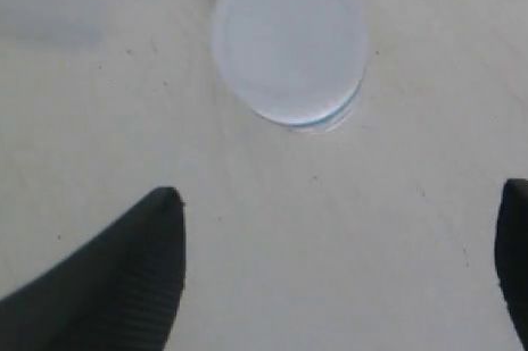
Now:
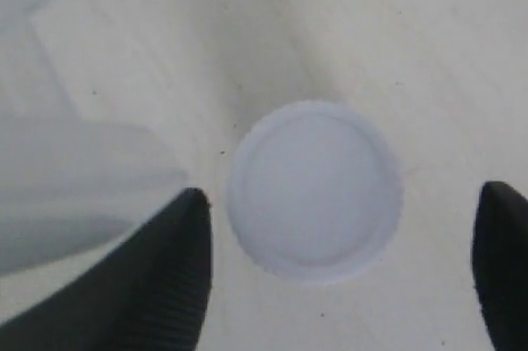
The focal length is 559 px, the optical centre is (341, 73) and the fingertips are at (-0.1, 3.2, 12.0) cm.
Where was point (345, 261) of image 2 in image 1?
[321, 93]
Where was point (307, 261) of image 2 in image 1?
[288, 95]
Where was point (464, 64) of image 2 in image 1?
out of view
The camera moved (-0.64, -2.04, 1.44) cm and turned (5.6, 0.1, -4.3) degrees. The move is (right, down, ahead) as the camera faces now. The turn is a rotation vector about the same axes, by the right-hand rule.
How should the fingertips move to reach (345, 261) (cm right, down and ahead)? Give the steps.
Match in image 1: (321, 93)
Lens distortion: small
Corrected for the turn = (321, 93) rotated by (-5.6, -0.1, 4.3) degrees = (316, 146)
Disparity in y = 146 − 261 = -115 px
Pixels from centre = 146 − 73 = 73 px
Depth = (focal length × move down − pixels from centre × move ahead) / disparity = (559 × (-2.04) − 73 × 1.44) / (-115) = (-1140.36 − 105.12) / (-115) = -1245.48 / (-115) = 10.8 cm
Right of the camera = (x − centre x) × depth / focal length = (345 − 341) × 10.8 / 559 = 0.1 cm
Down from the camera = (y − centre y) × depth / focal length = (261 − 73) × 10.8 / 559 = 3.6 cm
From the fingertips = (right, down, depth) − fingertips = (0.1, 3.6, 10.8) − (-0.1, 3.2, 12.0) = (0.2, 0.4, -1.2) cm
Between the fingers? yes
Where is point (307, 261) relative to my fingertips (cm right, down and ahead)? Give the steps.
Match in image 1: (288, 95)
Lens distortion: small
Corrected for the turn = (288, 95) rotated by (-5.6, -0.1, 4.3) degrees = (283, 146)
Disparity in y = 146 − 261 = -115 px
Pixels from centre = 146 − 73 = 73 px
Depth = (focal length × move down − pixels from centre × move ahead) / disparity = (559 × (-2.04) − 73 × 1.44) / (-115) = (-1140.36 − 105.12) / (-115) = -1245.48 / (-115) = 10.8 cm
Right of the camera = (x − centre x) × depth / focal length = (307 − 341) × 10.8 / 559 = -0.7 cm
Down from the camera = (y − centre y) × depth / focal length = (261 − 73) × 10.8 / 559 = 3.6 cm
From the fingertips = (right, down, depth) − fingertips = (-0.7, 3.6, 10.8) − (-0.1, 3.2, 12.0) = (-0.6, 0.4, -1.2) cm
Between the fingers? yes
